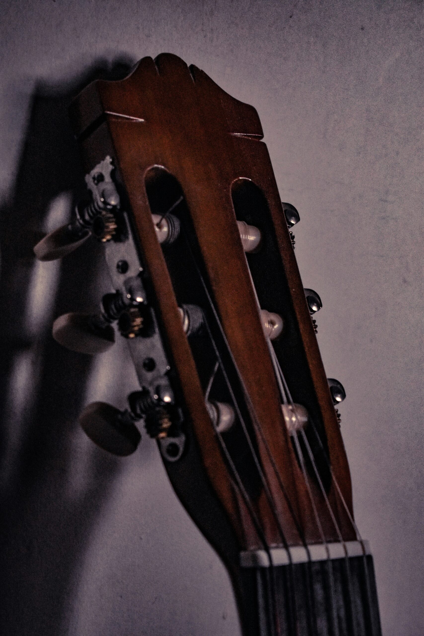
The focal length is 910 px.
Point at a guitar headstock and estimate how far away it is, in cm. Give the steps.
Pixel: (207, 313)
Opposite edges: (134, 69), (287, 561)
Size in pixels = √((287 - 134)² + (561 - 69)²) = 515 px
Actual size ≈ 18.6 cm
Distance from the camera = focal length · actual size / size in pixels = 910 · 18.6 / 515 = 32.9 cm
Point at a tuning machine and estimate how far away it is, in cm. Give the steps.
Pixel: (86, 217)
Opposite edges: (50, 260), (112, 165)
Size in pixels = √((112 - 50)² + (260 - 165)²) = 113 px
Actual size ≈ 4.0 cm
Distance from the camera = focal length · actual size / size in pixels = 910 · 4.0 / 113 = 32.2 cm
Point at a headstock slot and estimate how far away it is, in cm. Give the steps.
Pixel: (212, 332)
Opposite edges: (156, 167), (257, 540)
Size in pixels = √((257 - 156)² + (540 - 167)²) = 386 px
Actual size ≈ 14.3 cm
Distance from the camera = focal length · actual size / size in pixels = 910 · 14.3 / 386 = 33.7 cm
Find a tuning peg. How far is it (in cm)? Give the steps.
Pixel: (101, 322)
Opposite edges: (59, 343), (143, 299)
Size in pixels = √((143 - 59)² + (343 - 299)²) = 95 px
Actual size ≈ 3.3 cm
Distance from the camera = focal length · actual size / size in pixels = 910 · 3.3 / 95 = 31.6 cm
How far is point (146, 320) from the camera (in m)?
0.309
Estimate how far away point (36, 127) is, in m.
0.370
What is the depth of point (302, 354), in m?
0.355
